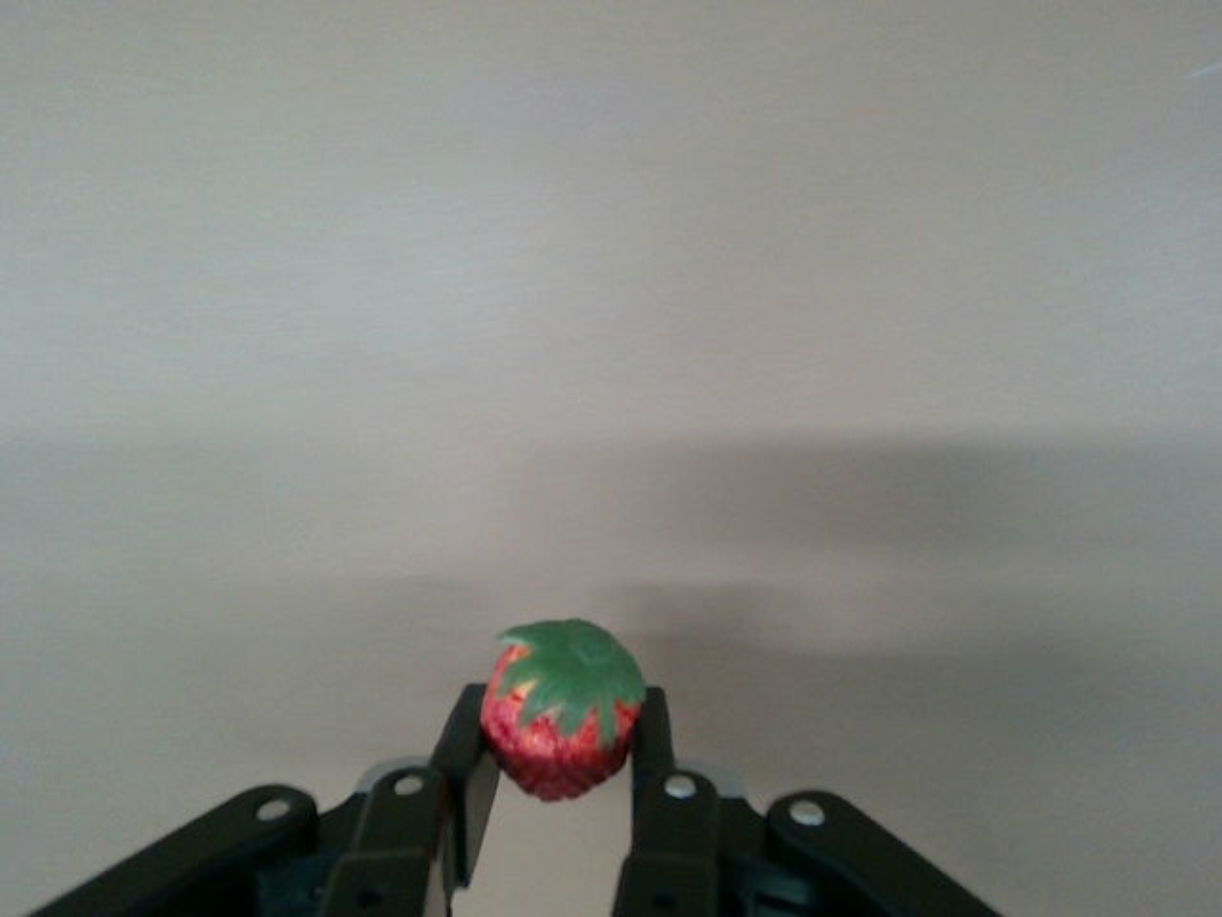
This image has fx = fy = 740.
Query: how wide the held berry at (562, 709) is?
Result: I'd put it at 2.9 cm.
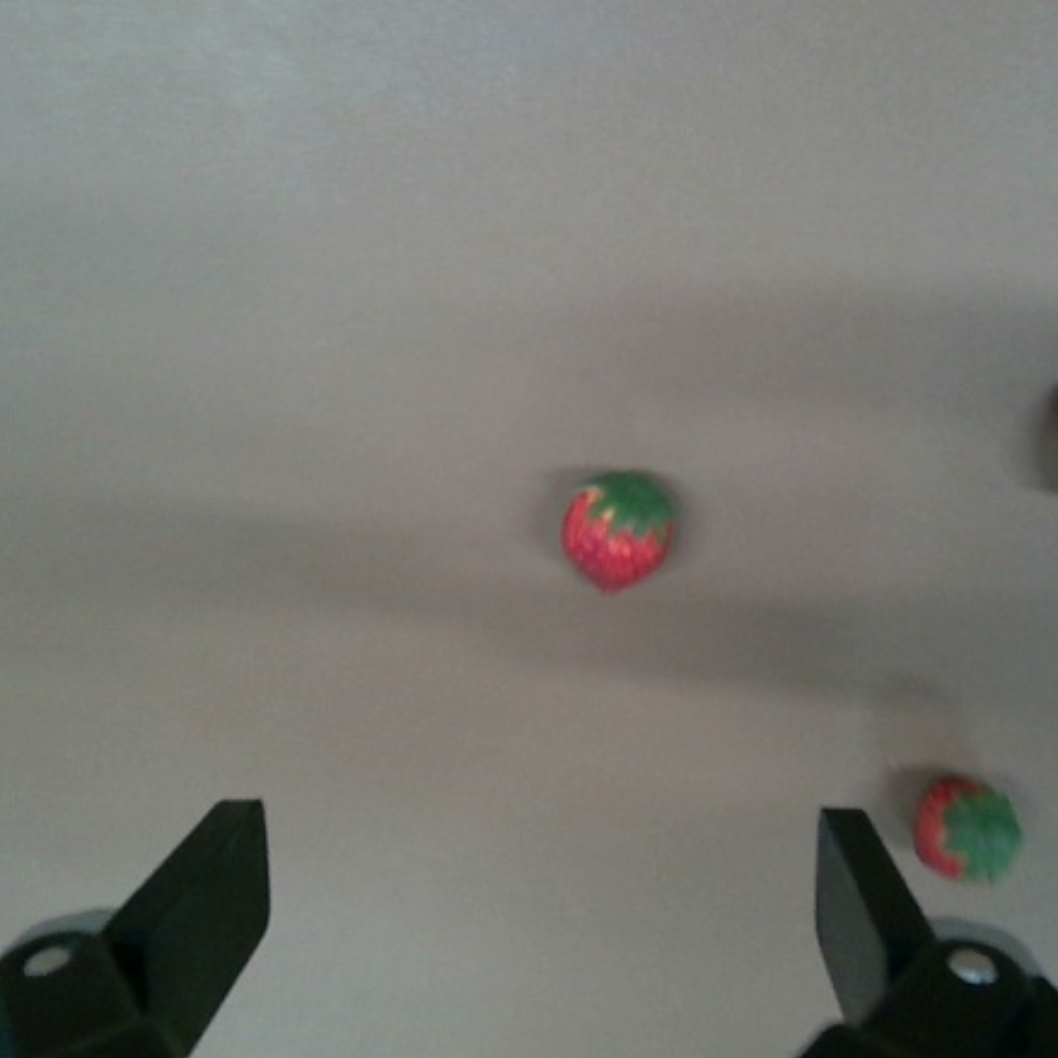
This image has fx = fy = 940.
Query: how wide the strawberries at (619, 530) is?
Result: I'd put it at 3.4 cm.
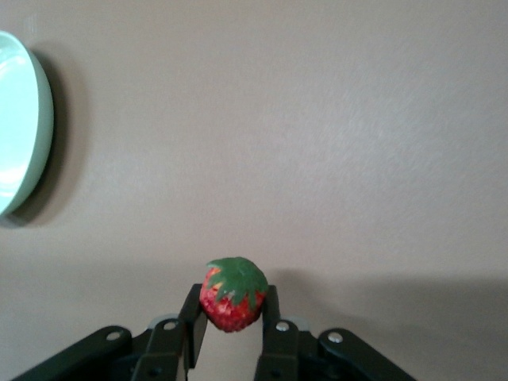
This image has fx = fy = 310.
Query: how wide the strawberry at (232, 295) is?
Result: I'd put it at 2.9 cm.
